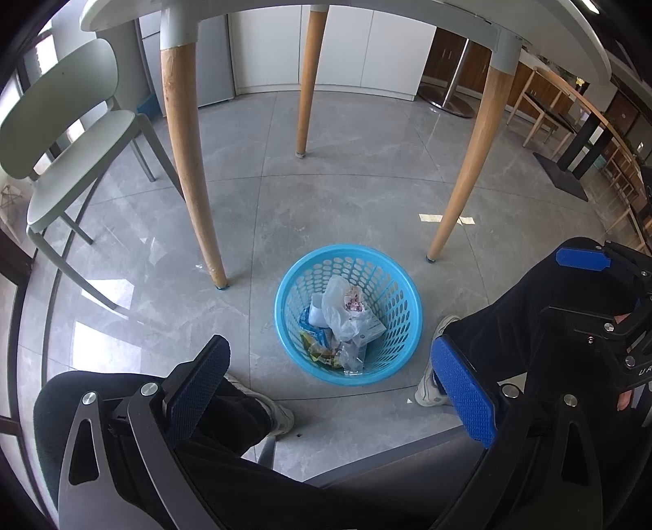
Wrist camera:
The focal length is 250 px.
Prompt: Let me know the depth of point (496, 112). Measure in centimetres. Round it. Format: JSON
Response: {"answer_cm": 33}

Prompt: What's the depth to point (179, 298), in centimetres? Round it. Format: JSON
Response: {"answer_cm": 62}

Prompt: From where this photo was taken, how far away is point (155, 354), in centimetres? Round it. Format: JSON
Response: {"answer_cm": 54}

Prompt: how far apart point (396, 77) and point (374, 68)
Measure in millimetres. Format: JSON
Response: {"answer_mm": 149}

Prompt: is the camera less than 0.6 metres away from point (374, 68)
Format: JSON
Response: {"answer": false}

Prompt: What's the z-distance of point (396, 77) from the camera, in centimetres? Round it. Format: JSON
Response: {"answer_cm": 115}

